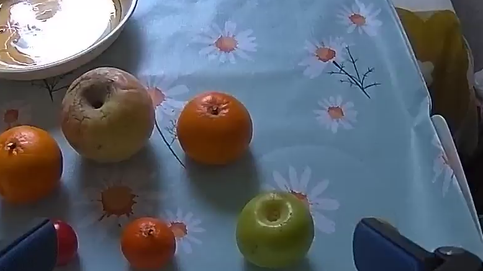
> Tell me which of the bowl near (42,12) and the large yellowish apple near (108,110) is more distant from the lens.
The bowl is further away.
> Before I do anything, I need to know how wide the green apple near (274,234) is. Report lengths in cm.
About 5.0 centimeters, judging by the image.
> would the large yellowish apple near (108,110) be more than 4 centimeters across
Yep
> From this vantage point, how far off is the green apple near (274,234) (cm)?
Depth: 28.1 centimeters.
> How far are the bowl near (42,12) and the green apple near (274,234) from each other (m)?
I'd say 0.339 meters.
